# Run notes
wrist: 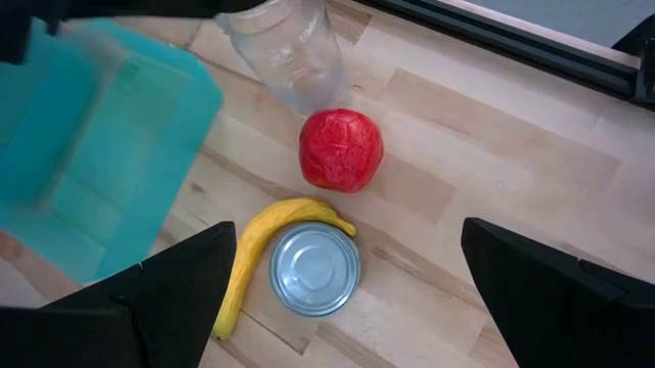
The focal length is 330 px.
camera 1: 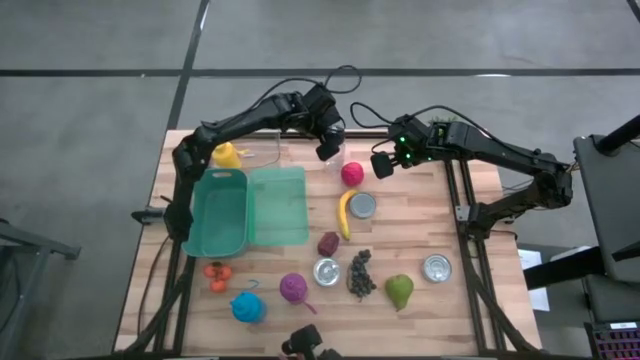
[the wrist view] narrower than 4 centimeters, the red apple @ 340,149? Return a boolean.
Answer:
false
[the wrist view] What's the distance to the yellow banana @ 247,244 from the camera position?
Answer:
Looks like 32.4 centimeters.
